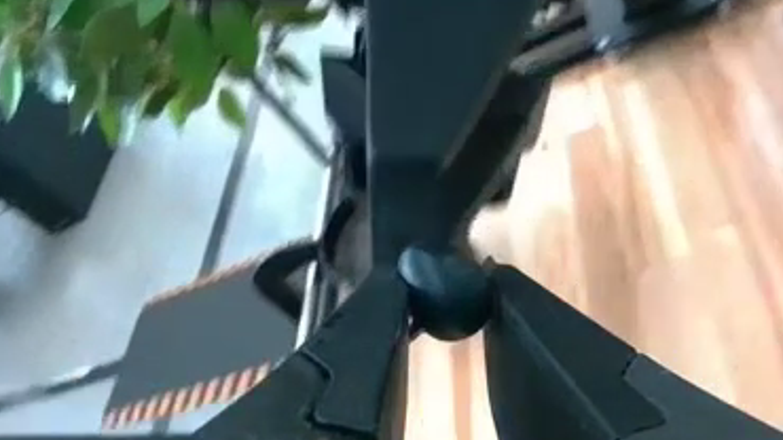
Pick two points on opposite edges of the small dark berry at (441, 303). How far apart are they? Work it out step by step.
Physical span ≈ 1.2 cm
Edges: (436, 336), (451, 253)
Span in the image = √((451 − 436)² + (336 − 253)²) = 84 px
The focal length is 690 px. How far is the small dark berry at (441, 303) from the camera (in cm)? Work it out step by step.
Depth = focal length × physical span ÷ span in the image = 690 × 1.2 ÷ 84 = 9.9 cm
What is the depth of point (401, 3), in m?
0.112
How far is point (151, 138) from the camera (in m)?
3.825
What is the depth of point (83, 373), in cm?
265.8
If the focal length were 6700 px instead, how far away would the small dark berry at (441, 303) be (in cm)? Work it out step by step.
Depth = focal length × physical span ÷ span in the image = 6700 × 1.2 ÷ 84 = 95.7 cm
